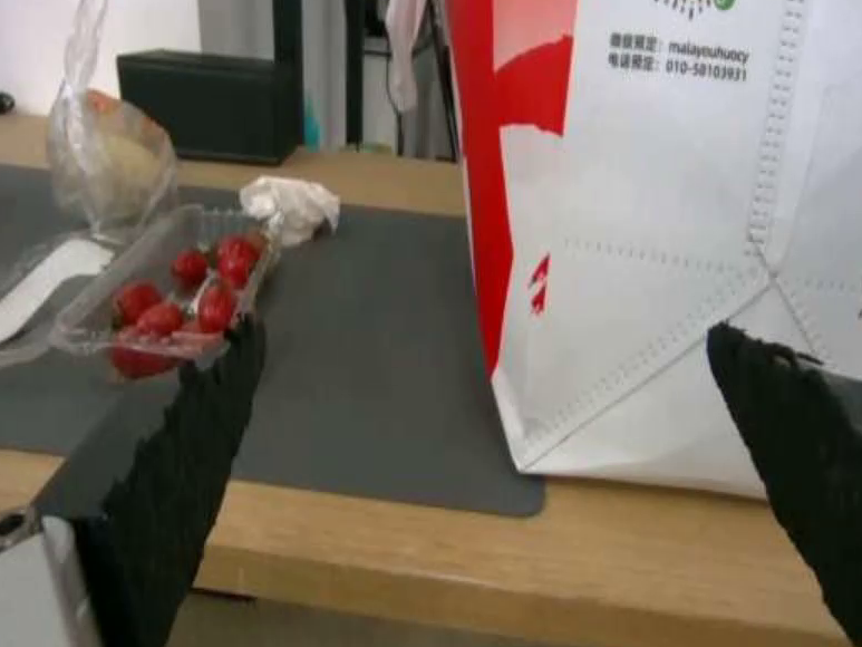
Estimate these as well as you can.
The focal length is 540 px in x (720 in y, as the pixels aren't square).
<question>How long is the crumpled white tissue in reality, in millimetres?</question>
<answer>About 90 mm.</answer>
